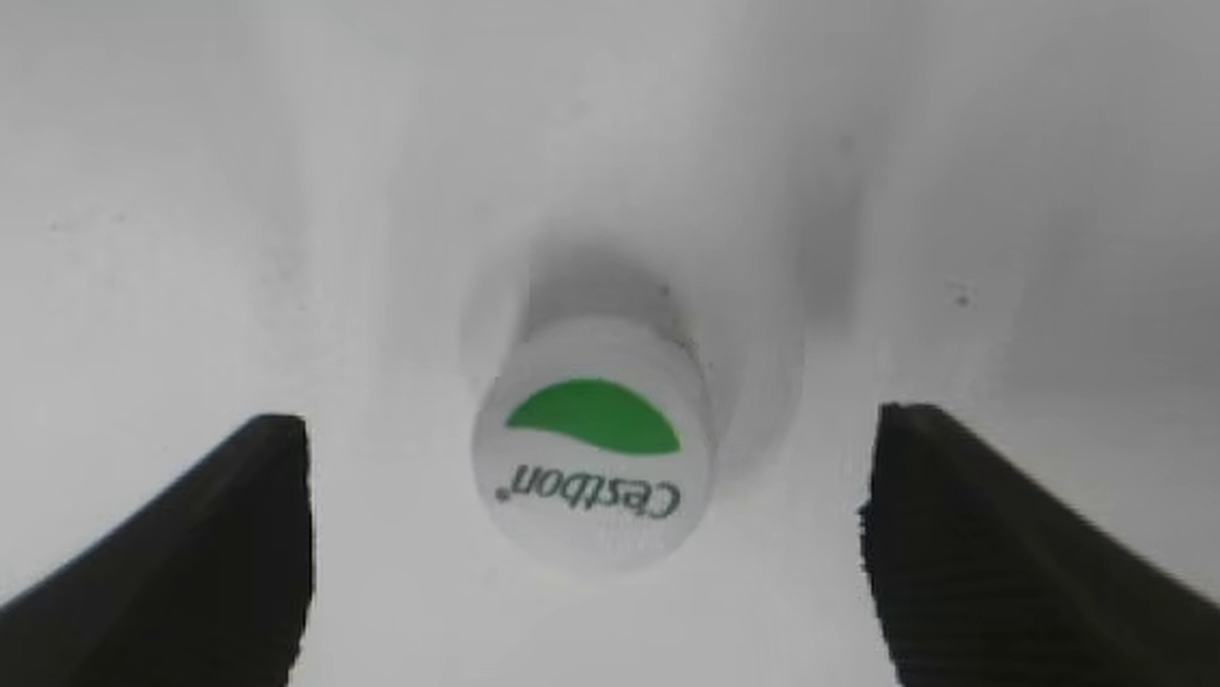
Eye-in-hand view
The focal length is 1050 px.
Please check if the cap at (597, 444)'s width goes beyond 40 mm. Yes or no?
no
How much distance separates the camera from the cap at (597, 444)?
127 mm
